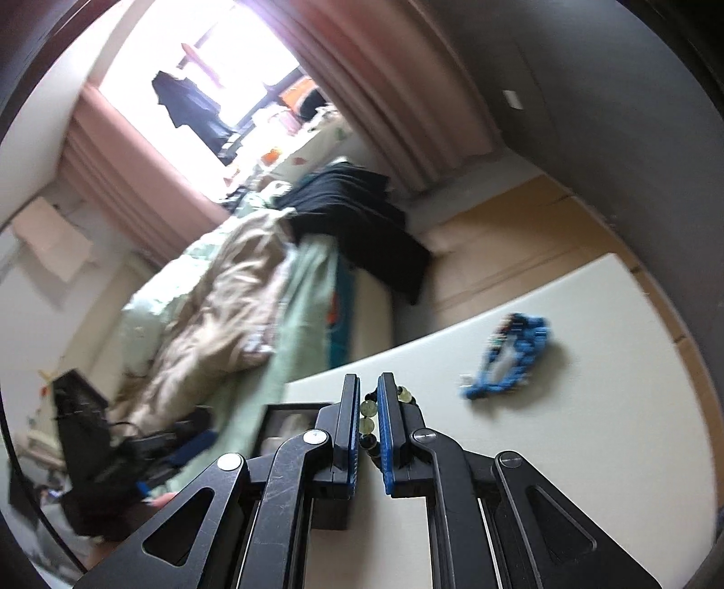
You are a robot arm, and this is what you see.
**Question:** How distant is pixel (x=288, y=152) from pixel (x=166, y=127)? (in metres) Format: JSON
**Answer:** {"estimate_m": 1.13}

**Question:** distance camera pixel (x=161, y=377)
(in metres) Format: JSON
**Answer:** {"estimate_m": 0.75}

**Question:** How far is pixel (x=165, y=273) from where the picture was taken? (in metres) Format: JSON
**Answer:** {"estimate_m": 1.17}

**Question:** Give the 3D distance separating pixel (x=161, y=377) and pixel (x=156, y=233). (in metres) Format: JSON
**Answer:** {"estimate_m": 1.54}

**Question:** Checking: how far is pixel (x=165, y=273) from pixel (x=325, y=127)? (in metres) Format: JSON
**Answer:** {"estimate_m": 1.17}

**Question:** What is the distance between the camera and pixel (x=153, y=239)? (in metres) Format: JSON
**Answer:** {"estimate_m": 1.70}

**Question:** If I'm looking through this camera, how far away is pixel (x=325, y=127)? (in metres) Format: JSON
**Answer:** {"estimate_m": 1.30}

